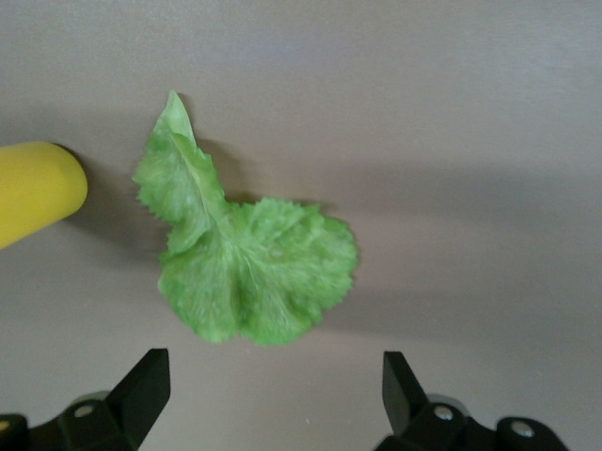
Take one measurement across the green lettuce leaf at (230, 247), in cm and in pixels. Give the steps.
Real span ≈ 14.9 cm
Opposite edges: (135, 173), (321, 318)
Span in the image = √((321 − 135)² + (318 − 173)²) = 236 px
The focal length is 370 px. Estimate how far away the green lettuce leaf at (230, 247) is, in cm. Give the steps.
Depth = focal length × real span ÷ span in the image = 370 × 14.9 ÷ 236 = 23.4 cm
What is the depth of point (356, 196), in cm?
22.1
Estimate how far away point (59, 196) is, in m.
0.20
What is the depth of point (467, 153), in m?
0.21
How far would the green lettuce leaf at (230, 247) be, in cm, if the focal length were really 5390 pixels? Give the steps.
Depth = focal length × real span ÷ span in the image = 5390 × 14.9 ÷ 236 = 340.3 cm
